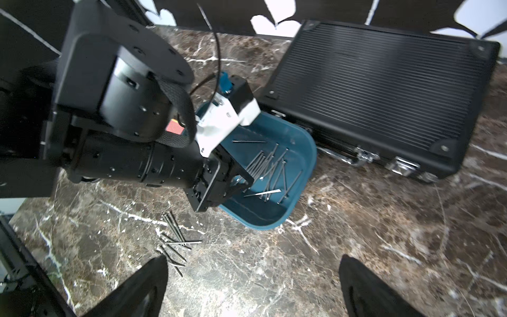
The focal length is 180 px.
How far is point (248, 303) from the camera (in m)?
0.28
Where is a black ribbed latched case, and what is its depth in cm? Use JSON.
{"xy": [383, 90], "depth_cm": 27.0}
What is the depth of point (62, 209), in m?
0.45
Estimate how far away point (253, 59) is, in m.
0.45
